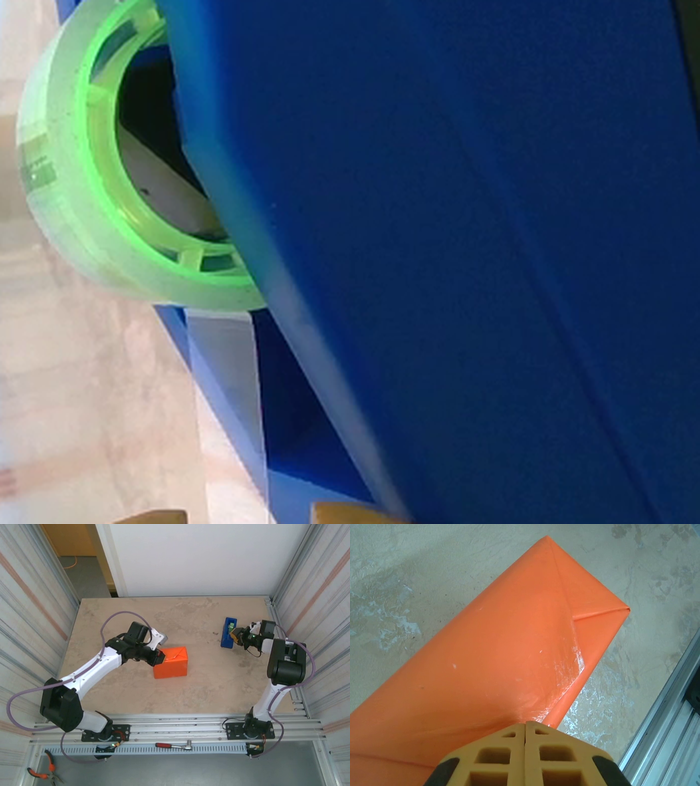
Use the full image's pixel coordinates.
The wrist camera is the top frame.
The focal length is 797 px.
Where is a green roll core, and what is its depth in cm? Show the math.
Pixel: (83, 160)
Edge pixels: (67, 23), (165, 304)
Span in the image = √((165 - 67)² + (304 - 23)²) = 298 px
True span ≈ 3.3 cm
Distance from the camera = focal length · true span / span in the image = 797 · 3.3 / 298 = 8.8 cm
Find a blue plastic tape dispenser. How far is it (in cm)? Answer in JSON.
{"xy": [473, 180], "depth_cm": 8.2}
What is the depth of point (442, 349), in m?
0.080
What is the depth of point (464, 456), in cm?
8.1
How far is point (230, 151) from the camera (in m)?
0.076
